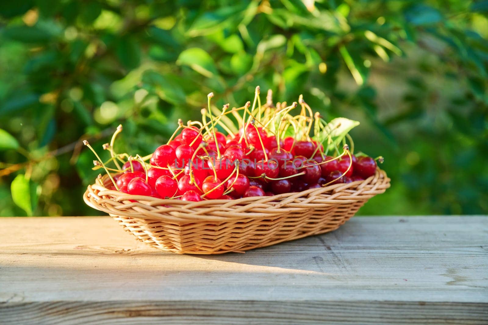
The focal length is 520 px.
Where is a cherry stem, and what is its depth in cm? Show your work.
Pixel: (213, 126)
Endpoints: (208, 94), (219, 159)
Size in pixels = √((219 - 208)² + (159 - 94)²) = 66 px
Physical size ≈ 5.4 cm
Depth = focal length · physical size / size in pixels = 520 · 5.4 / 66 = 42.5 cm
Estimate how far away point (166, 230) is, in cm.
42.1
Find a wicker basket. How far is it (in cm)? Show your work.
Pixel: (235, 215)
Endpoints: (86, 203), (388, 185)
Size in pixels = √((388 - 86)² + (203 - 185)²) = 303 px
Physical size ≈ 24.8 cm
Depth = focal length · physical size / size in pixels = 520 · 24.8 / 303 = 42.6 cm
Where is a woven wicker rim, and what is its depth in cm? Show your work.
Pixel: (229, 207)
Endpoints: (87, 204), (388, 185)
Size in pixels = √((388 - 87)² + (204 - 185)²) = 302 px
Physical size ≈ 23.6 cm
Depth = focal length · physical size / size in pixels = 520 · 23.6 / 302 = 40.6 cm
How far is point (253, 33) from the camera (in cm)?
60.6
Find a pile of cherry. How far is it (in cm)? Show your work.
Pixel: (237, 166)
Endpoints: (114, 176), (375, 163)
Size in pixels = √((375 - 114)² + (176 - 163)²) = 261 px
Physical size ≈ 22.6 cm
Depth = focal length · physical size / size in pixels = 520 · 22.6 / 261 = 45.0 cm
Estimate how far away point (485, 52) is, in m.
0.649
